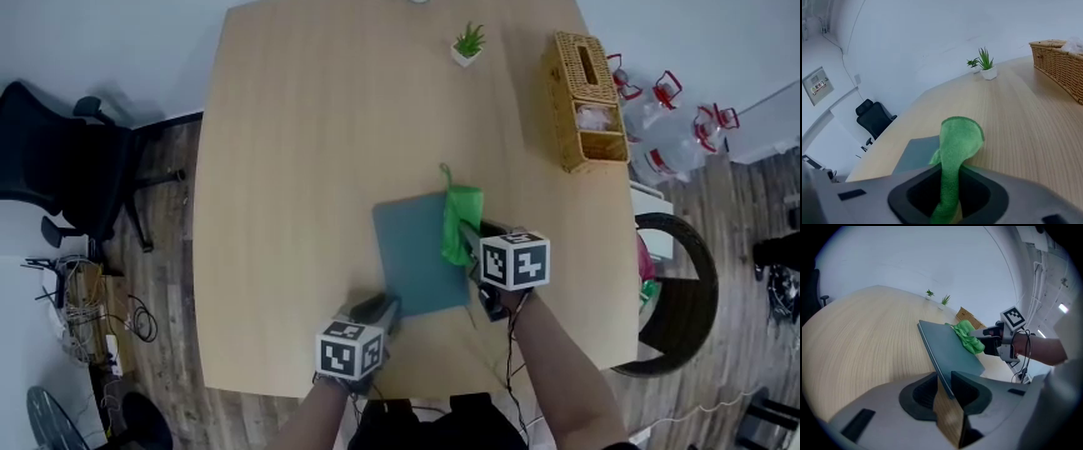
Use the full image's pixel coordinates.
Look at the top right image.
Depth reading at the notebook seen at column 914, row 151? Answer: Approximately 0.204 m.
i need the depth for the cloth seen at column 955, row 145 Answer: Approximately 0.099 m.
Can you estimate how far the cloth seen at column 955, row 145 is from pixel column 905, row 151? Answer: Approximately 0.179 m.
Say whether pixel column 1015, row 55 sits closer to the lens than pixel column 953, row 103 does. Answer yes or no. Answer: No.
